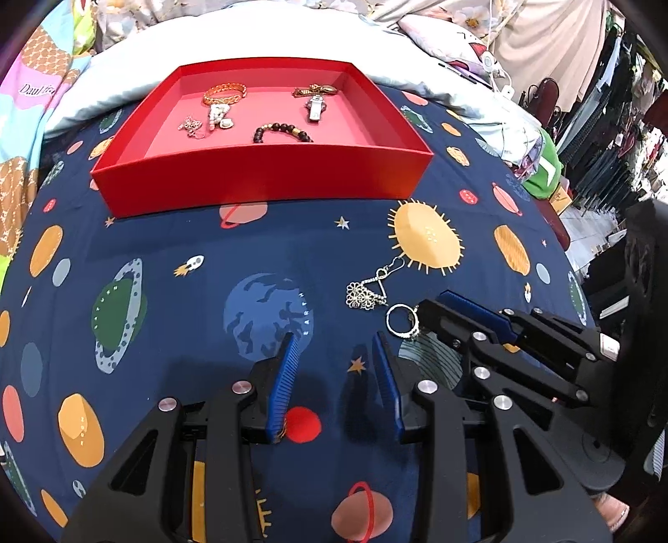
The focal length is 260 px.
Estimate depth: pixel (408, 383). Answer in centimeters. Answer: 8.1
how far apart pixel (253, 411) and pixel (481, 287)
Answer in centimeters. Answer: 18.1
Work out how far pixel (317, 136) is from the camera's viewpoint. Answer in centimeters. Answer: 22.9
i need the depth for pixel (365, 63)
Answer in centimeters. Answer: 32.5
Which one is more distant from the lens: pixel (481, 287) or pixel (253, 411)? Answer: pixel (481, 287)
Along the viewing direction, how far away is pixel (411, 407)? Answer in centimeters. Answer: 7.1
